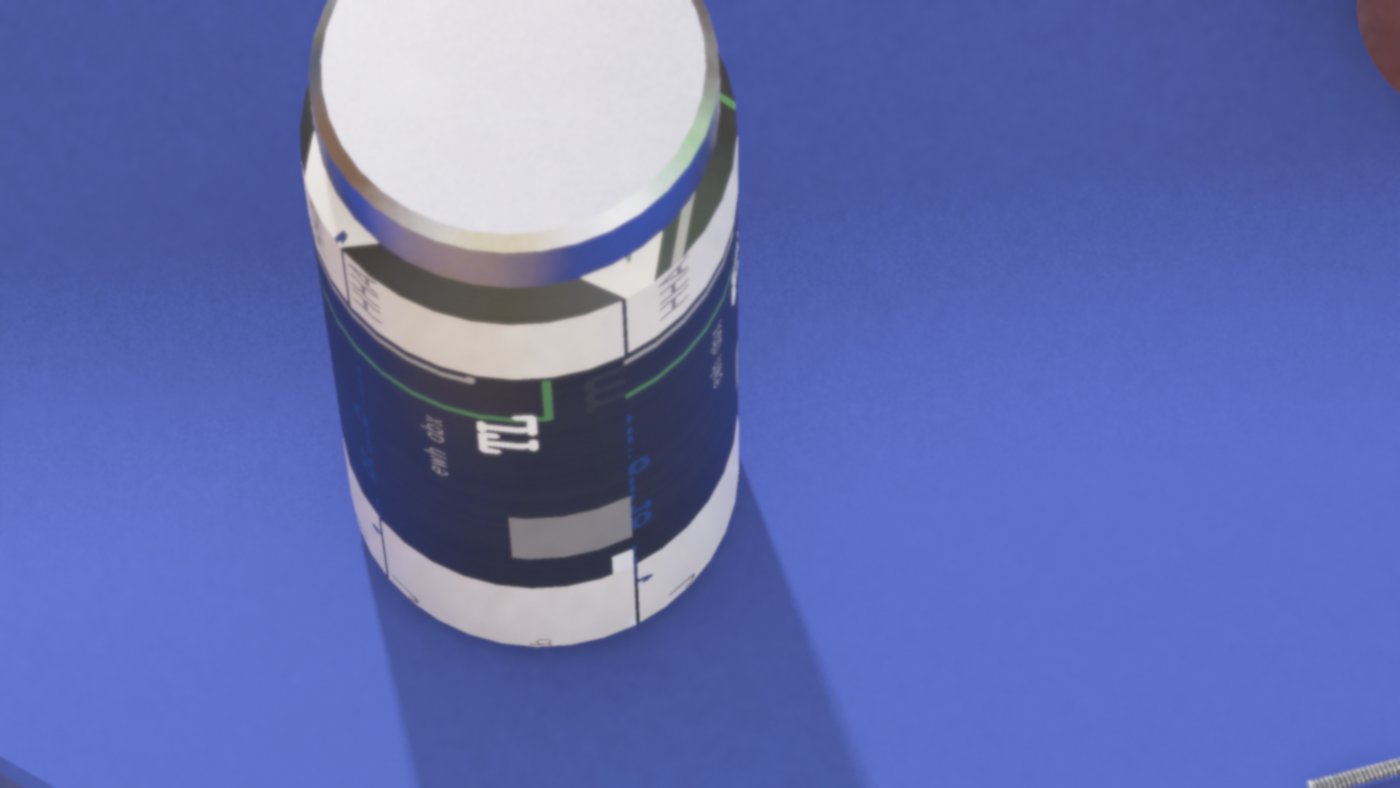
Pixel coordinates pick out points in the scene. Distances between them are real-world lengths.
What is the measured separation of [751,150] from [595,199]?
0.169 m

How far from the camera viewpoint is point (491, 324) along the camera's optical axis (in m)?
0.810

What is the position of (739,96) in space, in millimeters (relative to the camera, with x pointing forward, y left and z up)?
(968, -7, 52)

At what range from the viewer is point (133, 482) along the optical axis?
936mm

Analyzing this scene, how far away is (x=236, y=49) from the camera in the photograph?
0.973m

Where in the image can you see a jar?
(529, 300)

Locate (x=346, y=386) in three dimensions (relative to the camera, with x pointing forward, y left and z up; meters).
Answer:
(0.867, 0.055, 0.001)

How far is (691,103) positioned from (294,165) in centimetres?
17.4

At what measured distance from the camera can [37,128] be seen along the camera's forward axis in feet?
3.169

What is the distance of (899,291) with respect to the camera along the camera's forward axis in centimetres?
95.1

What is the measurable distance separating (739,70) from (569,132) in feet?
0.564

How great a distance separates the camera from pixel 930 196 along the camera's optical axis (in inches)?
37.75

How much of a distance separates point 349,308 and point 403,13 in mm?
50

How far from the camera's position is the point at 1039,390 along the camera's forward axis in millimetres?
942

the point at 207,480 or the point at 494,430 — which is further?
the point at 207,480

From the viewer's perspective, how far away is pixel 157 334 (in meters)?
0.948

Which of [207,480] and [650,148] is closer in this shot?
[650,148]
